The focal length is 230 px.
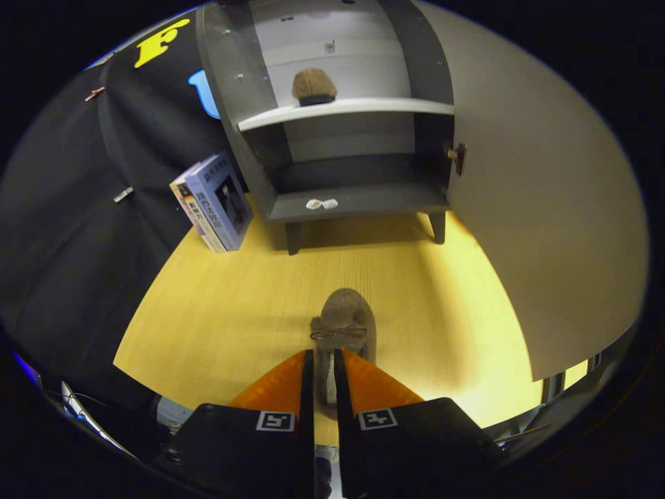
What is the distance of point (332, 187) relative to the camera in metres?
0.466

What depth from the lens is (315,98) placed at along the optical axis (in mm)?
277

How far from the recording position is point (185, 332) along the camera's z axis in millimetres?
366

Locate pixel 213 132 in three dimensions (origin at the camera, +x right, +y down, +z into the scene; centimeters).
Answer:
(-38.2, -44.8, 57.7)

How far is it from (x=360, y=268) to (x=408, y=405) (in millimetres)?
375

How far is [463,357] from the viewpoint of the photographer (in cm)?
27.2

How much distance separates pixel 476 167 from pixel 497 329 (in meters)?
0.299

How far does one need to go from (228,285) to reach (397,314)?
34.9 cm

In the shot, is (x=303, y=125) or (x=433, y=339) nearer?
(x=433, y=339)

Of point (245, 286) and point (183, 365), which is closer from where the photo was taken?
point (183, 365)

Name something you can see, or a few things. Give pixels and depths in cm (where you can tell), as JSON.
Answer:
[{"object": "brown suede shoe", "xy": [344, 319]}, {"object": "grey shoe cabinet", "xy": [358, 201], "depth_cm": 41.3}, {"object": "open door", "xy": [538, 208]}, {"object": "table", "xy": [233, 305], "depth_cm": 41.1}]

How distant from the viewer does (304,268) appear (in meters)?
0.461

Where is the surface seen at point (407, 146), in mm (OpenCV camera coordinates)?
(207, -322, 537)

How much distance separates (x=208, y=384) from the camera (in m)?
0.282

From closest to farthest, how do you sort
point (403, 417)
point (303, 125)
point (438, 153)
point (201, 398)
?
point (403, 417)
point (201, 398)
point (438, 153)
point (303, 125)

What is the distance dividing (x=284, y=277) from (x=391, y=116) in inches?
20.50

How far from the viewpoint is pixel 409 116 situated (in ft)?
1.526

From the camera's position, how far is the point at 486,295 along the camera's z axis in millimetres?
345
